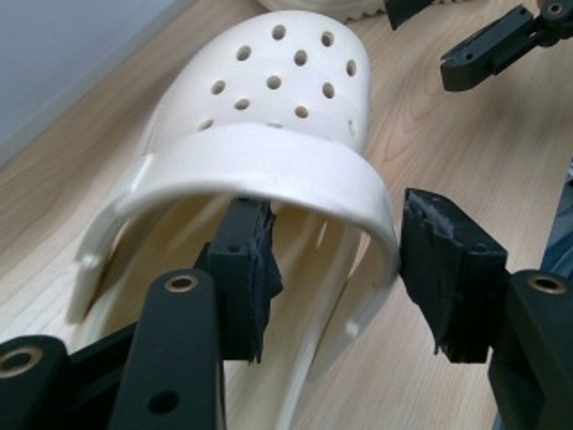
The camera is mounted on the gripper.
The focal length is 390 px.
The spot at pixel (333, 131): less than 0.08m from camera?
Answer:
No
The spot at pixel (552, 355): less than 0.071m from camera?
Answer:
Yes
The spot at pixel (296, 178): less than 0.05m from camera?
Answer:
No
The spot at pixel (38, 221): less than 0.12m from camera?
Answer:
No
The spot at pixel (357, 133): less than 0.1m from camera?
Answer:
No
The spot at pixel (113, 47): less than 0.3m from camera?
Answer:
Yes
